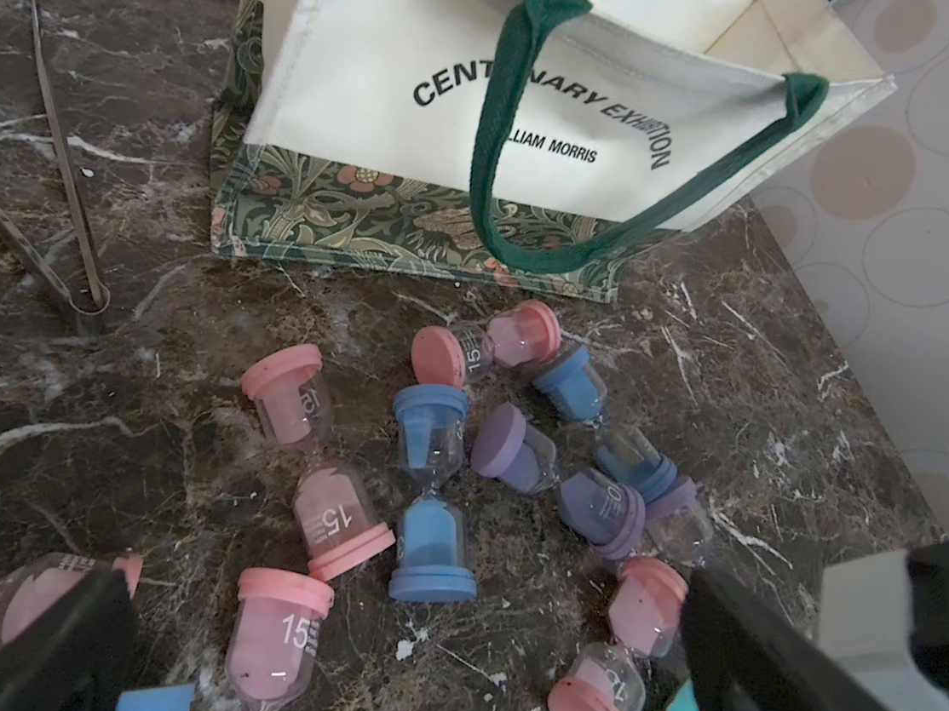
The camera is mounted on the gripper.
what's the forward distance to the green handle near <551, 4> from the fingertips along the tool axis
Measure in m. 0.169 metres
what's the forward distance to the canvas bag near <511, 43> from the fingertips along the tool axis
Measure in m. 0.173 metres
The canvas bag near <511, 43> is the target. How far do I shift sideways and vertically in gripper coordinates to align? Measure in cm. Right by 4.1 centimetres and up by 6.4 centimetres
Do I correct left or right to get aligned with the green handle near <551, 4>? Right
